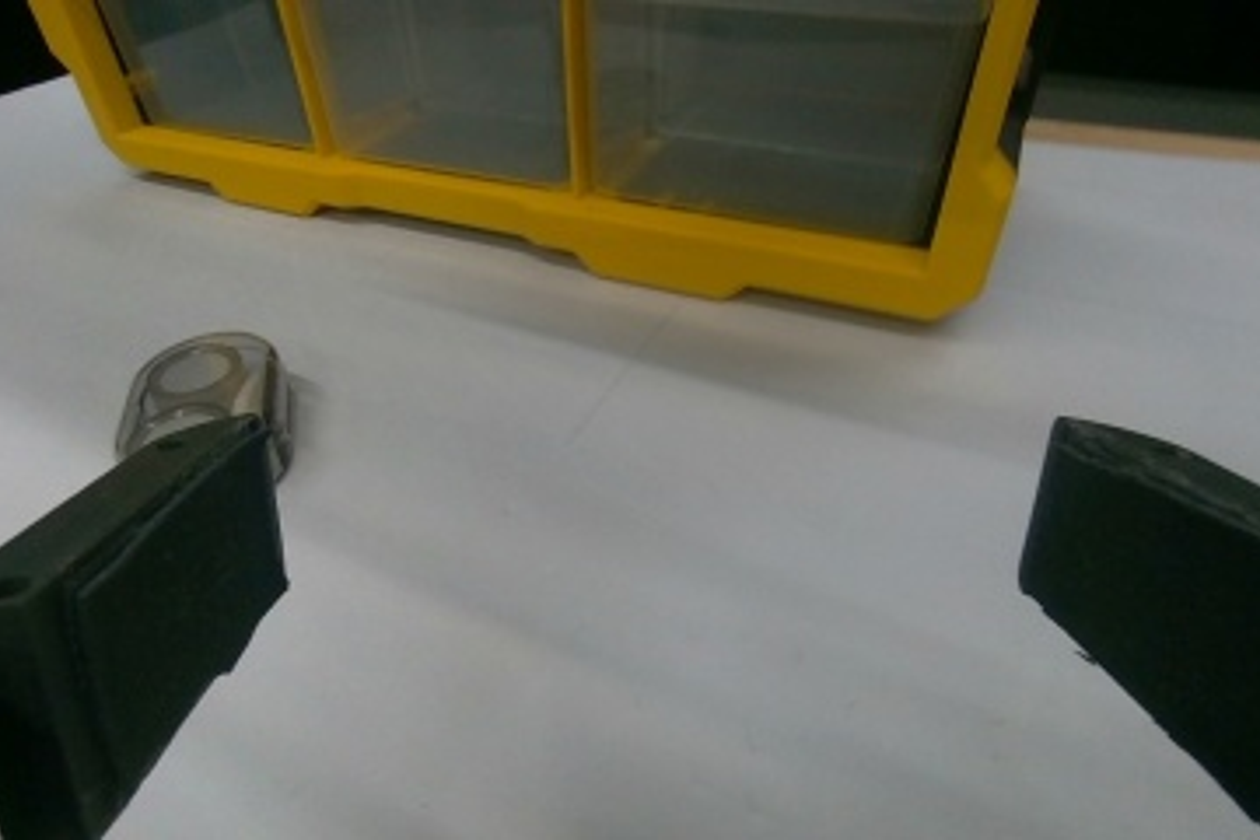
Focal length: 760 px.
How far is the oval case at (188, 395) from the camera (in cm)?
20.9
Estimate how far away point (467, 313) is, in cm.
26.5
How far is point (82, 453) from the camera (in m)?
0.217
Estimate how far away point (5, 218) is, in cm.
34.6
